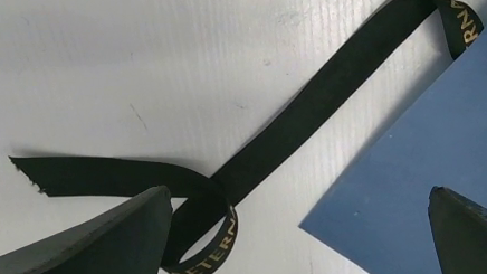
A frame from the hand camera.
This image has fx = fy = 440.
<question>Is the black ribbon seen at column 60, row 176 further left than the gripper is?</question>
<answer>yes</answer>
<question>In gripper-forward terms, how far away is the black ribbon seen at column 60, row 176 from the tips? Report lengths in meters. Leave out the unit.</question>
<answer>0.063</answer>
